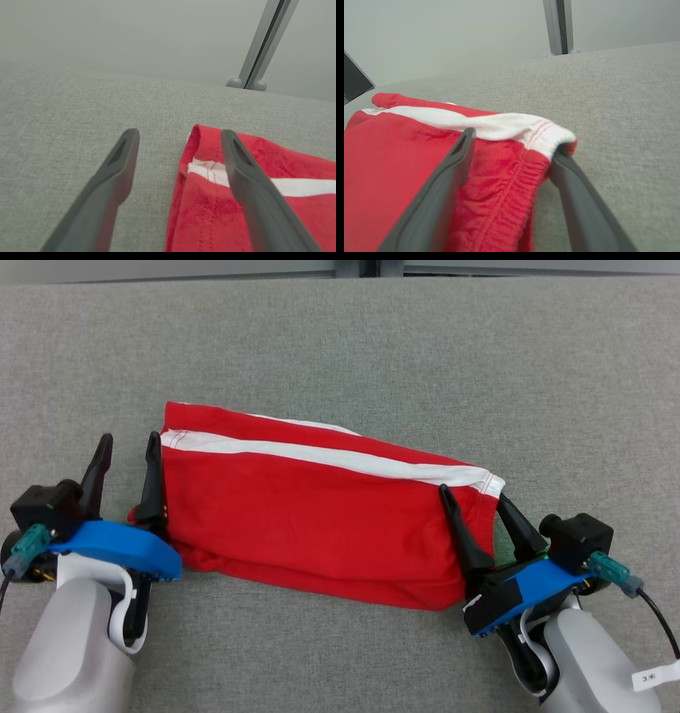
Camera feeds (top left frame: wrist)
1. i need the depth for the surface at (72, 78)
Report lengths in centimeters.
25.2 centimeters
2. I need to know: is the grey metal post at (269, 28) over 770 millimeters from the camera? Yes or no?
no
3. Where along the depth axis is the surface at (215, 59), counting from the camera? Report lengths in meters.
0.545 meters
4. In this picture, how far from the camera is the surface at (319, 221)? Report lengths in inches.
4.7 inches
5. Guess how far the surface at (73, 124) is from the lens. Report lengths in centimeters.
18.6 centimeters
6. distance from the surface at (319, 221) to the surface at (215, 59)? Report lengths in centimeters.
48.1 centimeters
